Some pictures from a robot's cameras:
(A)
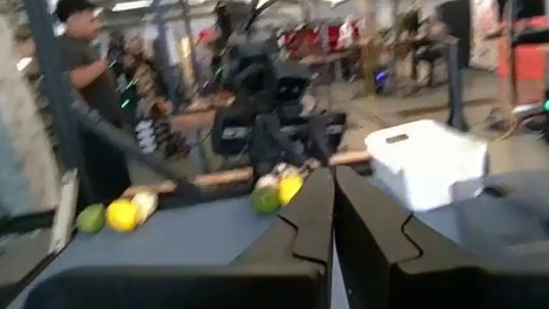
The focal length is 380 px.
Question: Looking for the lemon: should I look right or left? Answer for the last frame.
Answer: left

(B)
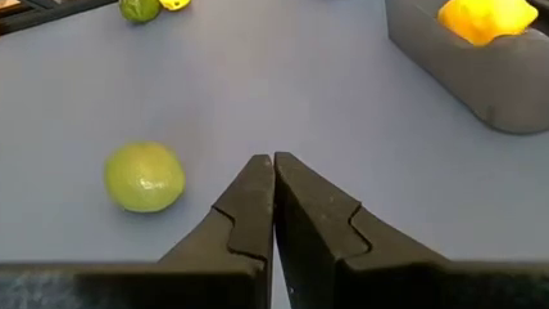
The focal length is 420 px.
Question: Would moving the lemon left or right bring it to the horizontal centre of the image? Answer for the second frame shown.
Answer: left

